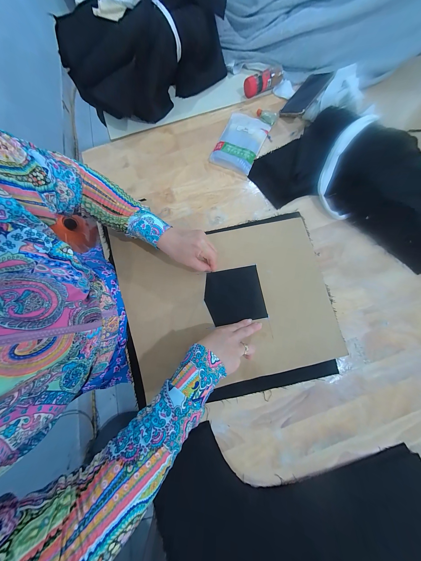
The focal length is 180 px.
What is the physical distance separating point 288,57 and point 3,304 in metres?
0.87

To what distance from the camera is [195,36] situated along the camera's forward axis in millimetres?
443

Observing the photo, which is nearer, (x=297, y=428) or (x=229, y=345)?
(x=229, y=345)

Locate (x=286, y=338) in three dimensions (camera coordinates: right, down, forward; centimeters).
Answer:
(15.3, 11.7, 35.8)

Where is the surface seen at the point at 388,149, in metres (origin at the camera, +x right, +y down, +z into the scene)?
(0.365, -0.269, 0.365)

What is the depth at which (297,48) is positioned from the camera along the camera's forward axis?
0.50m

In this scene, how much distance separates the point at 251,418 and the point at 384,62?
3.207 feet

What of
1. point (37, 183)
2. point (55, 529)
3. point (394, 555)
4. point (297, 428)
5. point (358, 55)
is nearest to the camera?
point (55, 529)

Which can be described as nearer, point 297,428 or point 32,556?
point 32,556

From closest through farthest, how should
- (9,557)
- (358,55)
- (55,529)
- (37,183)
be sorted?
1. (9,557)
2. (55,529)
3. (37,183)
4. (358,55)

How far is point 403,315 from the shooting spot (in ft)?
1.23

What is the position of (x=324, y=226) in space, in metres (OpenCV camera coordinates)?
(0.273, -0.130, 0.427)

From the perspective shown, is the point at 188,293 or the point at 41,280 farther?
the point at 188,293

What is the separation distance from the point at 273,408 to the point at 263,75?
0.82 meters

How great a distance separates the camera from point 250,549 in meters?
0.33

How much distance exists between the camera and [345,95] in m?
0.44

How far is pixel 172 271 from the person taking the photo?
38.8 centimetres

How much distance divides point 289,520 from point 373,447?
0.802 feet

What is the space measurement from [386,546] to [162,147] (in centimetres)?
109.8

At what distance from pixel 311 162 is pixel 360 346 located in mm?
419

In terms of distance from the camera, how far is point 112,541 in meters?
0.16

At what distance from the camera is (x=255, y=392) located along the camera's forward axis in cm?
34.9

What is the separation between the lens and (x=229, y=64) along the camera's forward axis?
0.54 m
